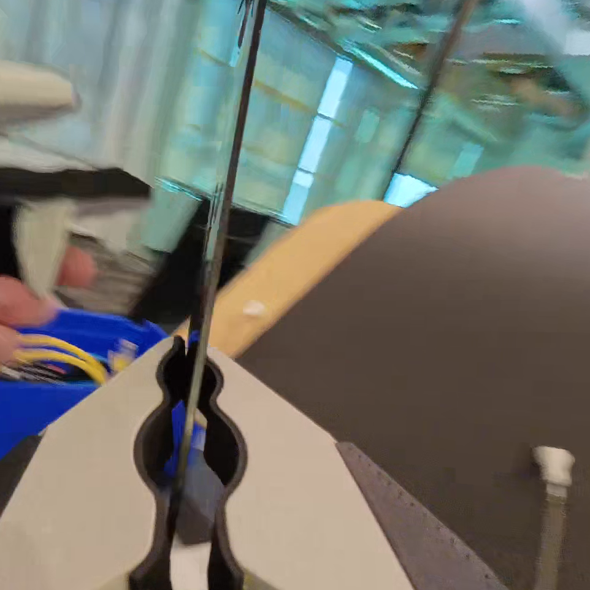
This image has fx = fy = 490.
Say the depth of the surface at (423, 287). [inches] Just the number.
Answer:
14.4
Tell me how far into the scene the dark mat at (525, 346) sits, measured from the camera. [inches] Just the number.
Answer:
12.6
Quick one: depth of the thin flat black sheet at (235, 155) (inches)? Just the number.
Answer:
4.8
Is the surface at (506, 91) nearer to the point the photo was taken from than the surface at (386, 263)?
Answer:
Nope
